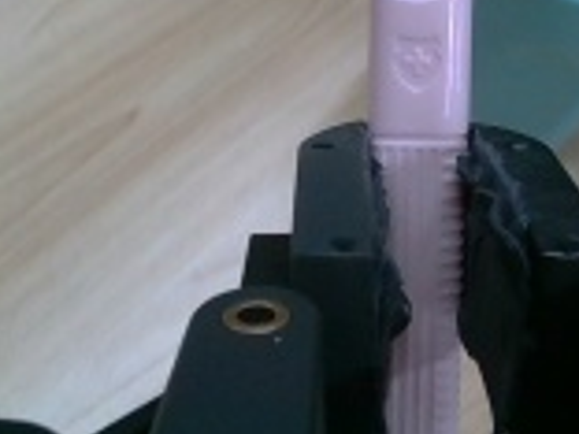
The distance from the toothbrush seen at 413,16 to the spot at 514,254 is 2.8 cm.
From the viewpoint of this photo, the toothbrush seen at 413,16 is 8.5 cm away.
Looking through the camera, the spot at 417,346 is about 9.4 cm away.
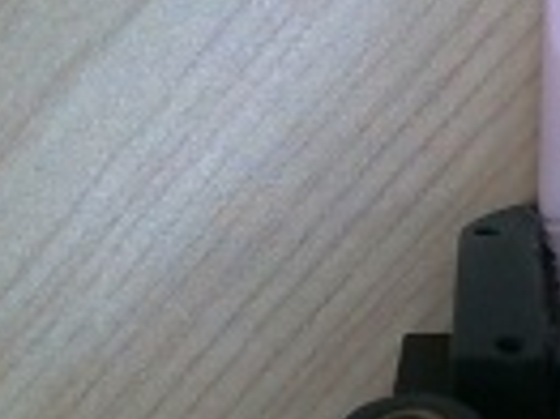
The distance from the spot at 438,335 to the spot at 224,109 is 3.5 cm.
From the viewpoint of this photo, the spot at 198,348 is 11.4 cm away.
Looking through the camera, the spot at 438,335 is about 10.0 cm away.
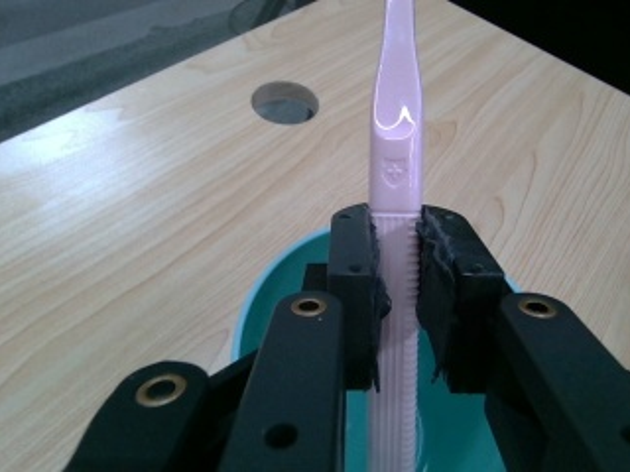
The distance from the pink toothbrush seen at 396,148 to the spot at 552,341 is 4.5 cm.
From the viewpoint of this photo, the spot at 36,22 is 135.6 cm away.
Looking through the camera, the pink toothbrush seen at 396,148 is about 8.5 cm away.
